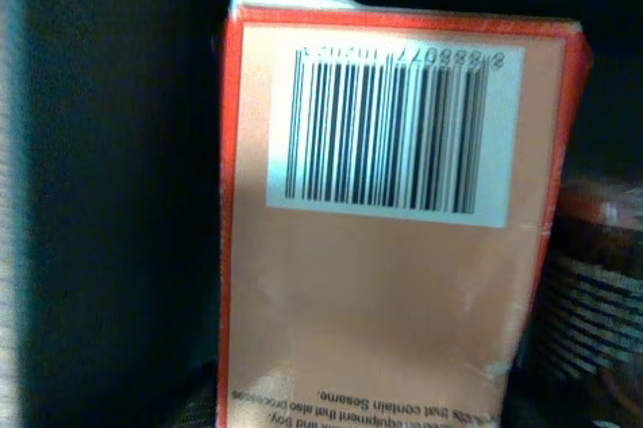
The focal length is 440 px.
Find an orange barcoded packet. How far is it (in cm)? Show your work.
Position in the image: (399, 110)
Edge pixels: (223, 228), (540, 263)
Span in the image = sqrt((540 - 223)**2 + (263 - 228)**2) = 319 px
Physical span ~ 5.4 cm
Distance from the camera = focal length * physical span / span in the image = 440 * 5.4 / 319 = 7.4 cm
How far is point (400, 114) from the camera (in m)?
0.07
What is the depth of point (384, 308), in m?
0.07
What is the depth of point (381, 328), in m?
0.08
